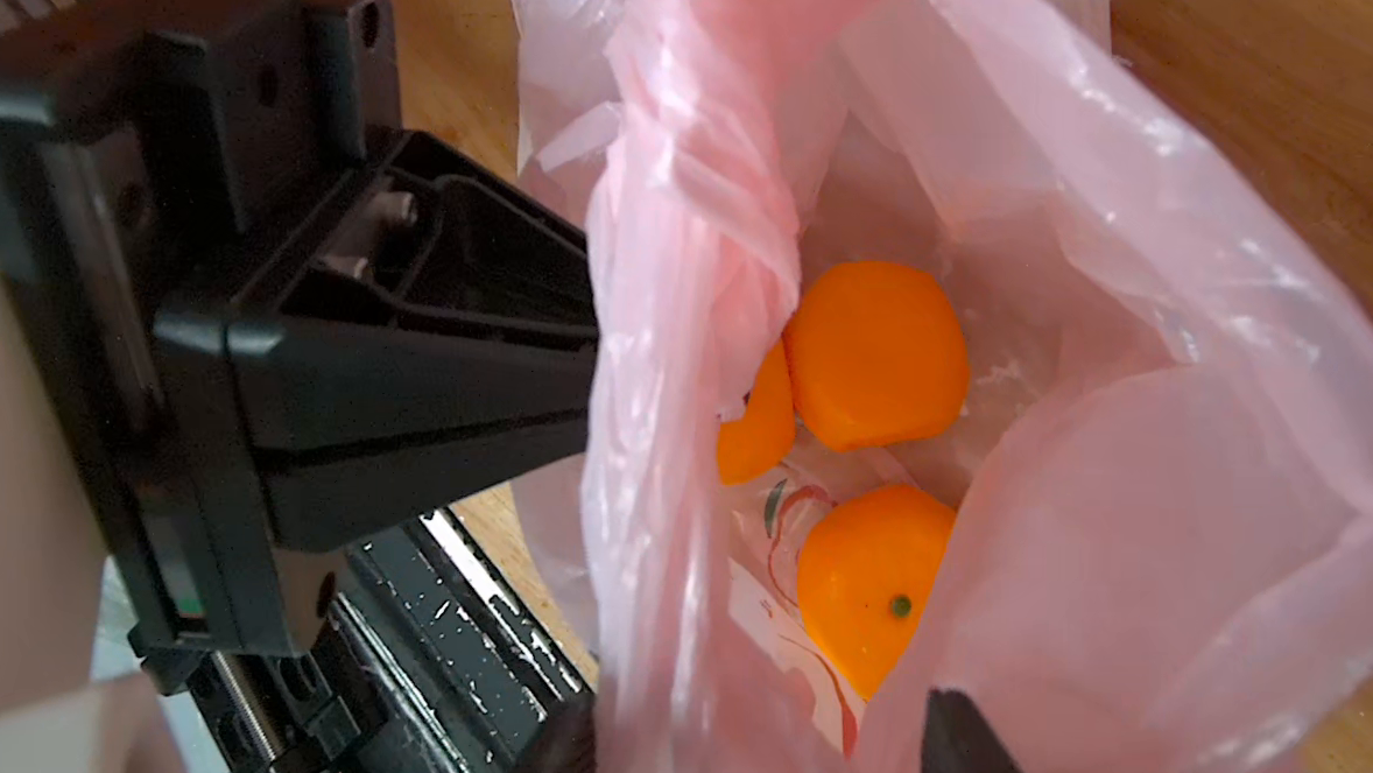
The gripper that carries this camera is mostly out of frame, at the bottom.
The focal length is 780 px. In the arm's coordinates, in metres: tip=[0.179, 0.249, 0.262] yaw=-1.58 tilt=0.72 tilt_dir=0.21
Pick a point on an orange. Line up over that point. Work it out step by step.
Orange: pixel (874, 546)
Spot straight below the gripper: (872, 577)
Error right in the image ≈ 0.001 m
Error up in the image ≈ 0.010 m
Image right, in the arm's axes = (cos(yaw), sin(yaw)) = (cos(-1.58), sin(-1.58)) = (-0.009, -1.000)
Image up, in the arm's axes = (-sin(yaw), cos(yaw)) = (1.000, -0.009)
Move = error right × image right + error up × image up = 0.001 × (-0.009, -1.000) + 0.010 × (1.000, -0.009) = (0.010, -0.001) m
Goal = tip + move = (0.179, 0.249) + (0.010, -0.001) = (0.189, 0.248) m
Distance to move = √(0.010² + (-0.001)²) = 0.010 m
Lined up before moving (within 0.02 m)? 0.010 < 0.02, so yes
